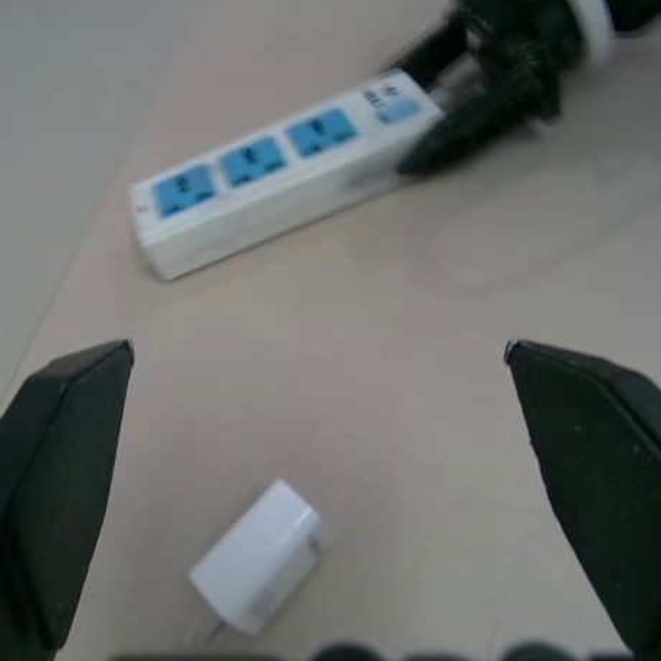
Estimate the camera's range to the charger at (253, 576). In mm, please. 189
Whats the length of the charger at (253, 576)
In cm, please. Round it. 5
